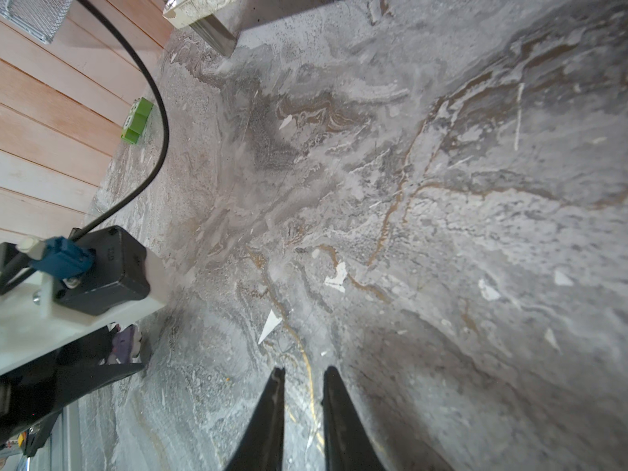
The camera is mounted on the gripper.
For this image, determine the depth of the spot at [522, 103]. 10.3 centimetres
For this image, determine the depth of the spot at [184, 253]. 23.0 centimetres
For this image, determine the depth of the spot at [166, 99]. 39.6 centimetres
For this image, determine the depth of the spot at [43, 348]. 13.8 centimetres
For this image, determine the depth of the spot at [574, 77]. 9.6 centimetres
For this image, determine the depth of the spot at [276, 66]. 22.3 centimetres
